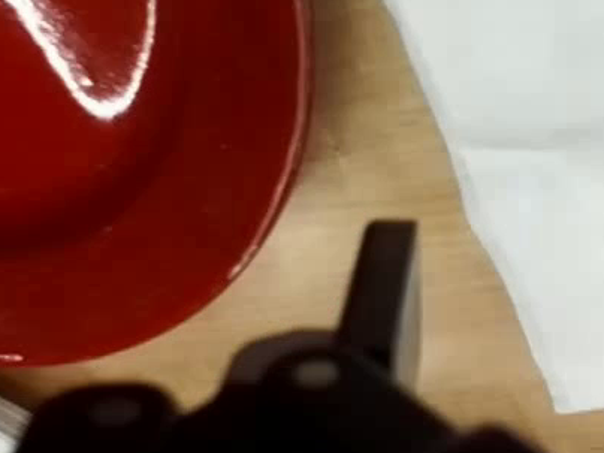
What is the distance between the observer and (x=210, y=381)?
386mm

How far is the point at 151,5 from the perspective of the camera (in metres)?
0.314

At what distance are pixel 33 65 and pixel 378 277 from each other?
0.229 metres

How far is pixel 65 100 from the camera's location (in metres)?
0.346

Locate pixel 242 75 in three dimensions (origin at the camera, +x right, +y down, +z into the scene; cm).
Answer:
(-1.5, -3.9, 29.2)

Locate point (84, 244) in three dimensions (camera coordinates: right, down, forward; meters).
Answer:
(-0.065, 0.005, 0.360)

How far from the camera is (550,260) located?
30.5 cm

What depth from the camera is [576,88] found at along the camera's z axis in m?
0.270

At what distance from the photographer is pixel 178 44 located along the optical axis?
0.314m

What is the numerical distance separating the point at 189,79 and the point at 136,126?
0.029 metres

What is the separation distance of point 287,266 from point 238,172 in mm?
50

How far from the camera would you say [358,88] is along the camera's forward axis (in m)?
0.299

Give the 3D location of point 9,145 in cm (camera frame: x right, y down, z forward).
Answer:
(-8.8, -2.6, 36.4)

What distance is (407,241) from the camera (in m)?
0.144

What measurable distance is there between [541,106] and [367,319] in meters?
0.163

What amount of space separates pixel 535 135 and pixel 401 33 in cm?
4.4

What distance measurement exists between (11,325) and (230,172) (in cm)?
11.0

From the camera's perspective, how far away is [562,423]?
0.342 meters
